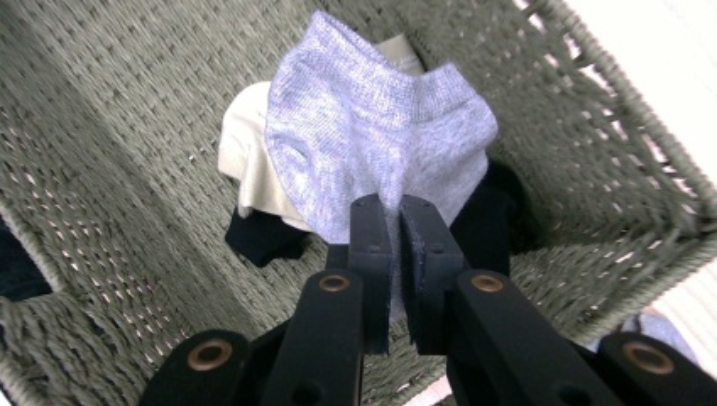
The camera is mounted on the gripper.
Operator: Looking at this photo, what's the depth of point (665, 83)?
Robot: About 247 mm
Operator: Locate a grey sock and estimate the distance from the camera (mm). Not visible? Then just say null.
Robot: (372, 134), 97 mm
